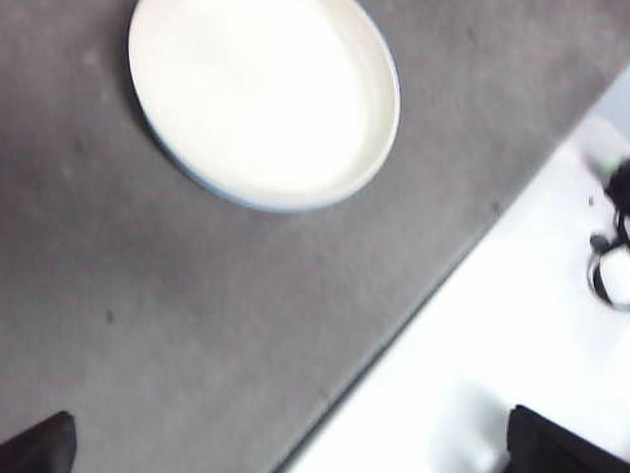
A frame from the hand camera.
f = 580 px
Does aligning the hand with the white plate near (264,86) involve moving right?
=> No.
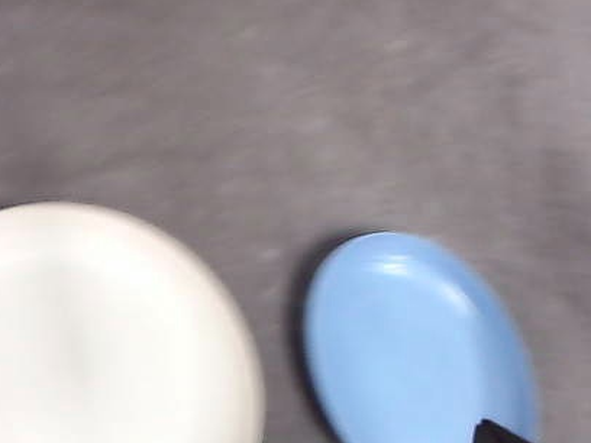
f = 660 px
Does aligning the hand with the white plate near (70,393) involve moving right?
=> No.
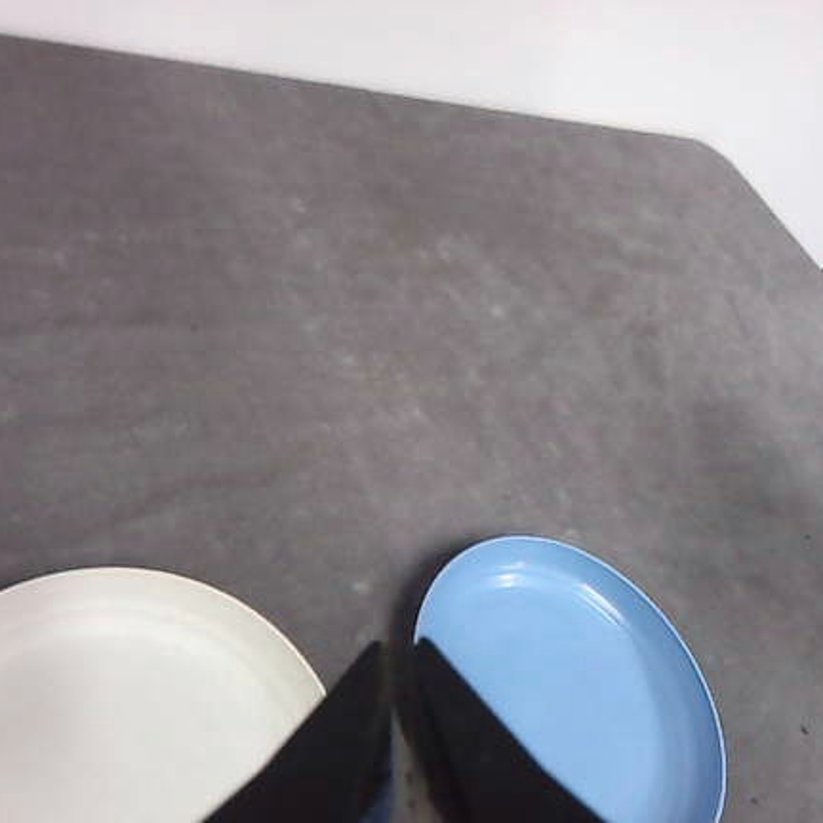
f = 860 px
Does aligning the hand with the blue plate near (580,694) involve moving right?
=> Yes.
